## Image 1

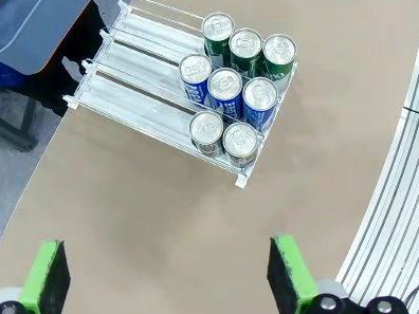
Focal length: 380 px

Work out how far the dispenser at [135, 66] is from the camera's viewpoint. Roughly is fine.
~718mm.
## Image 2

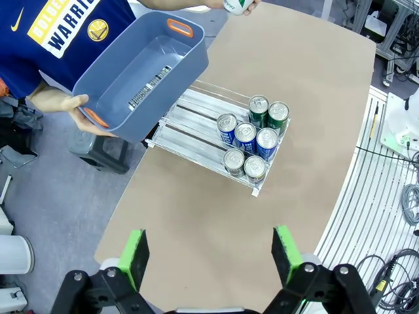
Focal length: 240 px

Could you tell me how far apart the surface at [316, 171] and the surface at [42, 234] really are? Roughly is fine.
~2240mm.
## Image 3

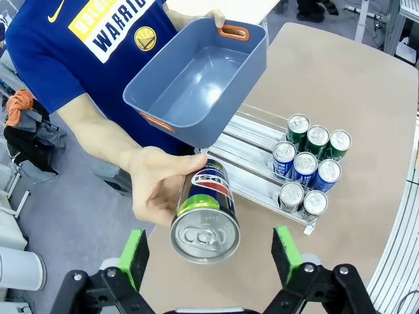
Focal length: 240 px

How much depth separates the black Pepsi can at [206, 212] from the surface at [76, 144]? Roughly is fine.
~1927mm.
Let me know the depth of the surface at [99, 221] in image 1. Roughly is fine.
~674mm.
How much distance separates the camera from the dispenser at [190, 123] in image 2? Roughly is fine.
~737mm.
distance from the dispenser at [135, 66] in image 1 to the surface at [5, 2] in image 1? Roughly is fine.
~279mm.
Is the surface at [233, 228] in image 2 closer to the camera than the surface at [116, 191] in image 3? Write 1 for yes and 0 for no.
1
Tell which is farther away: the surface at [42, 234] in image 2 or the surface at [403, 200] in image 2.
The surface at [42, 234] in image 2.
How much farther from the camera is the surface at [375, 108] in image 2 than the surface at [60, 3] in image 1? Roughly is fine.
254mm.
